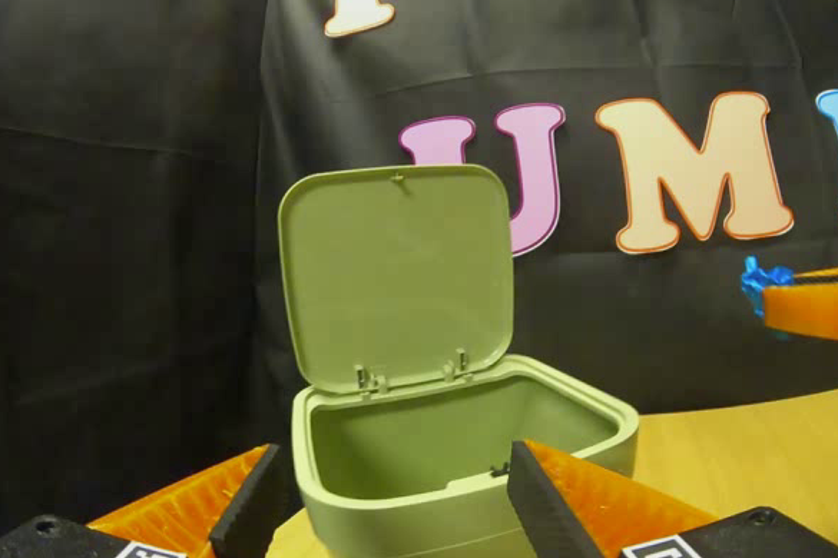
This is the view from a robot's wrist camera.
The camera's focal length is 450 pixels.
> Width across the lid, please. A rough figure will do.
approximately 0.19 m
